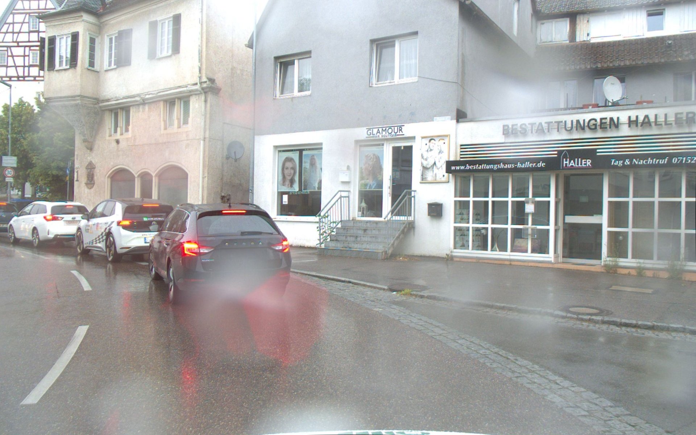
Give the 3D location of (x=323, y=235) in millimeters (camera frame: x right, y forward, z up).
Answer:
(-960, 18655, -655)

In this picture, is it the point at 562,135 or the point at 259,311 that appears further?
the point at 562,135

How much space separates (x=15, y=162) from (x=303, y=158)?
27418 mm

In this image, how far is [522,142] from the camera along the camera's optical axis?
15333 millimetres

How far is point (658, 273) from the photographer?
1300 cm

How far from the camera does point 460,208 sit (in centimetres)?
1608

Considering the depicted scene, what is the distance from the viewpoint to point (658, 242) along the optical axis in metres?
13.0

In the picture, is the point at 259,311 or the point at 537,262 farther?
the point at 537,262

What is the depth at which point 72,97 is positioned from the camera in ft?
83.6

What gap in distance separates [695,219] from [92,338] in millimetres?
12721

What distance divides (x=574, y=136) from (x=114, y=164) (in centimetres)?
1965

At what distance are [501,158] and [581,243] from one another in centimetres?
532

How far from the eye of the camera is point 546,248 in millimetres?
15128

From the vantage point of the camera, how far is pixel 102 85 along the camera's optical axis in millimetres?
25875

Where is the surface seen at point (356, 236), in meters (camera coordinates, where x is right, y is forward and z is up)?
(0.08, 16.62, -0.62)

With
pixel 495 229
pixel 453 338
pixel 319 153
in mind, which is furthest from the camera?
pixel 319 153

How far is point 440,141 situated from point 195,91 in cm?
1063

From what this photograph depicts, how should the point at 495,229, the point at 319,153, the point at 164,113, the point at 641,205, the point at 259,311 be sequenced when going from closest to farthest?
1. the point at 259,311
2. the point at 641,205
3. the point at 495,229
4. the point at 319,153
5. the point at 164,113

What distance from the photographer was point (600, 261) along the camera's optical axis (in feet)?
47.2

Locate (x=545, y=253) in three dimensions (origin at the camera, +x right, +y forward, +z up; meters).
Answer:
(4.73, 14.46, -0.94)

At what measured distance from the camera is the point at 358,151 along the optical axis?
59.7 ft

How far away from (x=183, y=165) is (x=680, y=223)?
17190 mm

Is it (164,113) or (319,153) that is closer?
(319,153)
